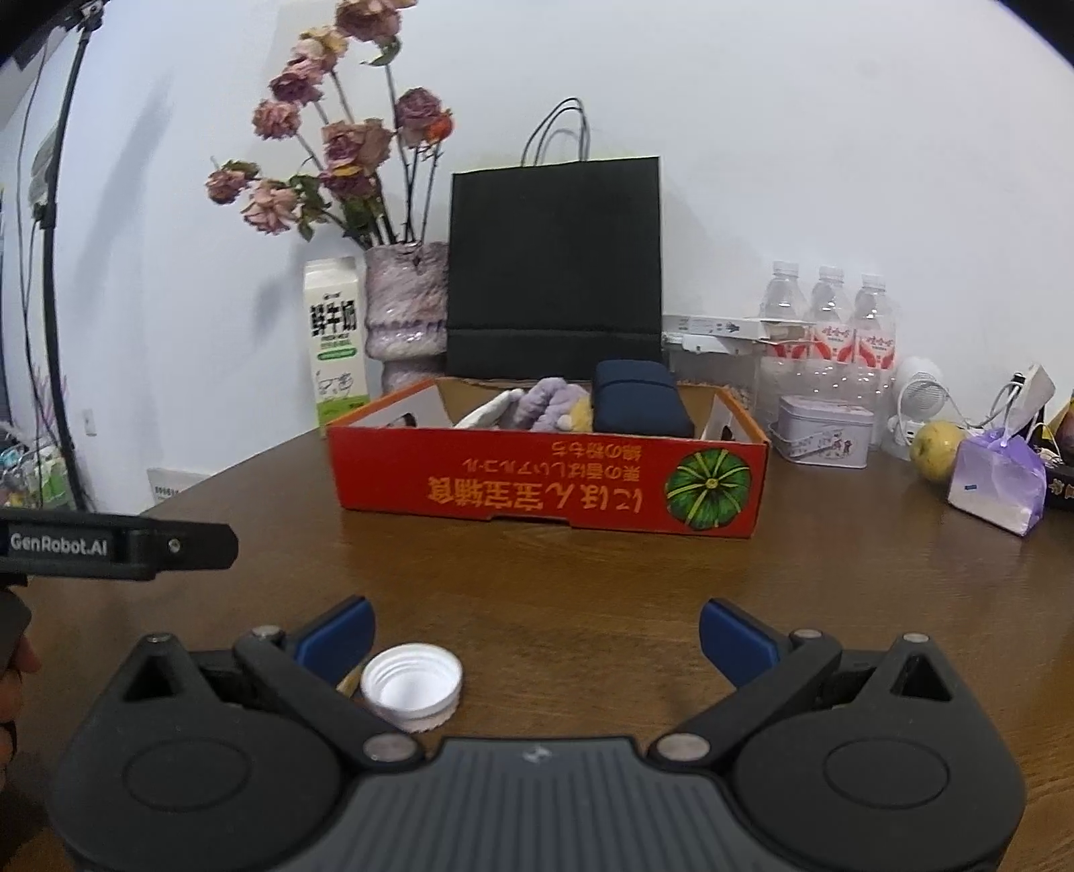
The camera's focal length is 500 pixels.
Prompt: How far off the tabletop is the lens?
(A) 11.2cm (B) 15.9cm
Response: B

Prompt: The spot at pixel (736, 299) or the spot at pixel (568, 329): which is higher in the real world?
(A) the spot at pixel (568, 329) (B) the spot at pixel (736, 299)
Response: B

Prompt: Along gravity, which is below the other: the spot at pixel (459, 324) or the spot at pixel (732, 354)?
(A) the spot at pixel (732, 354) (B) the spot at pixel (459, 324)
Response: A

